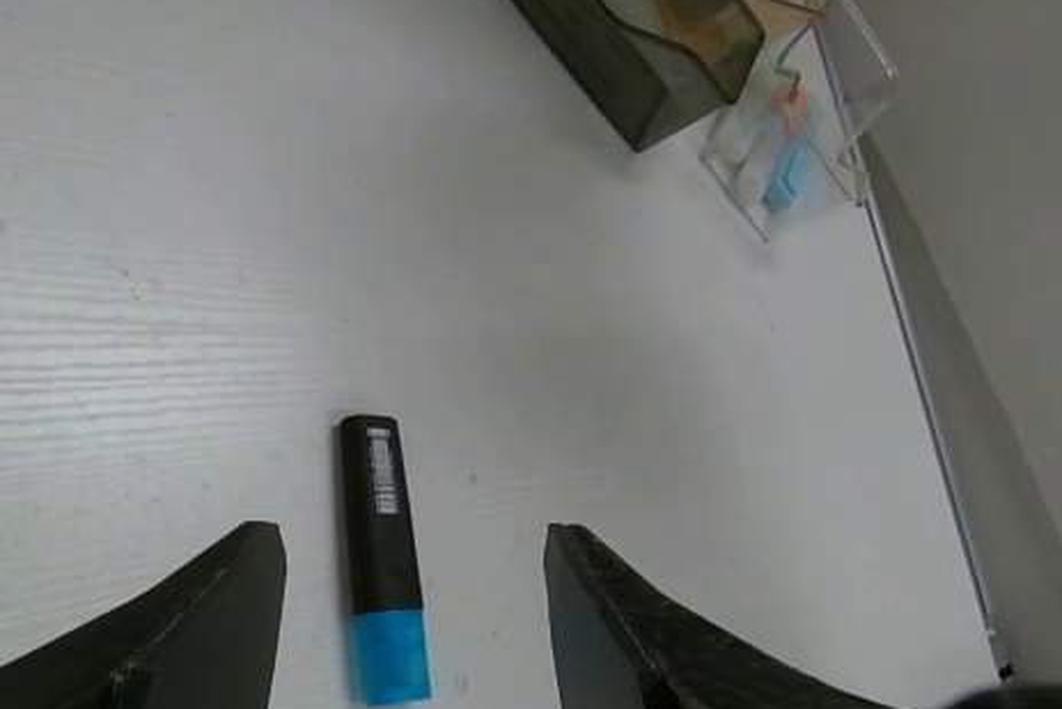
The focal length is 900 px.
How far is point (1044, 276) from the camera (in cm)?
66.3
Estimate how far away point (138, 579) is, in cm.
27.9
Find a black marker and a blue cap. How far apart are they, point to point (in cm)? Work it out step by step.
Black marker: pixel (377, 496), depth ≈ 32.5 cm
Blue cap: pixel (391, 636), depth ≈ 31.4 cm
Difference in the image plane ≈ 4.9 cm
Depth difference = 32.5 - 31.4 = 1.1 cm
Total distance = √(difference in the image plane² + depth difference²) = √(4.9² + 1.1²) = 5.0 cm
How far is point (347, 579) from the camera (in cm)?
32.4
